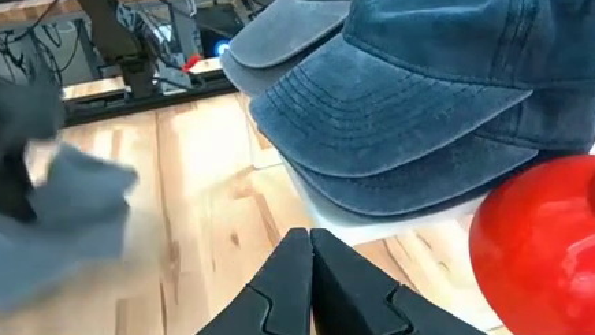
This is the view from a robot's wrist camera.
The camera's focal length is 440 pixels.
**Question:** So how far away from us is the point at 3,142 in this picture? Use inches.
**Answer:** The point at 3,142 sits about 14 inches away.

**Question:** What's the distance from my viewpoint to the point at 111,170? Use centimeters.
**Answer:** The point at 111,170 sits about 48 centimeters away.

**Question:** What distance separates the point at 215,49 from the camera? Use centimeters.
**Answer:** It's 243 centimeters away.

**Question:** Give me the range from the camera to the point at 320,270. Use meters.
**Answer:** The point at 320,270 sits about 0.09 meters away.

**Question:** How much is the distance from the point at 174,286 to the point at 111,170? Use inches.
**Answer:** Looks like 6 inches.

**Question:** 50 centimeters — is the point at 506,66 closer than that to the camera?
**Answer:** yes

